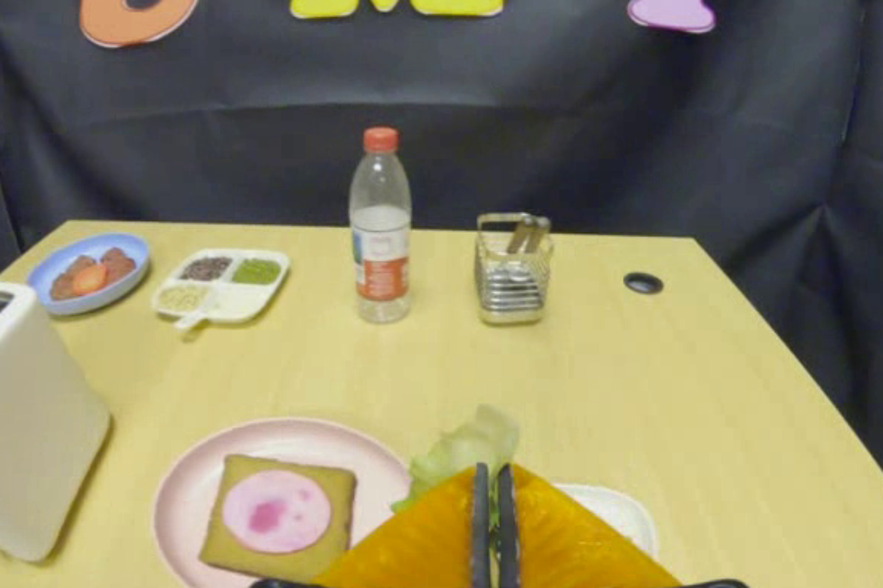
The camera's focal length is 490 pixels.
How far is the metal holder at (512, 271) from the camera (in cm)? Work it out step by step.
Actual size ≈ 9.0 cm
Opposite edges: (474, 269), (550, 269)
Size in the image = 550 - 474 = 76 px
Distance = focal length × actual size / size in the image = 490 × 9.0 / 76 = 58.0 cm
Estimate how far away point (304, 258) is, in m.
0.67
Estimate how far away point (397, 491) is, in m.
0.31
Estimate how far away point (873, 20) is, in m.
0.66
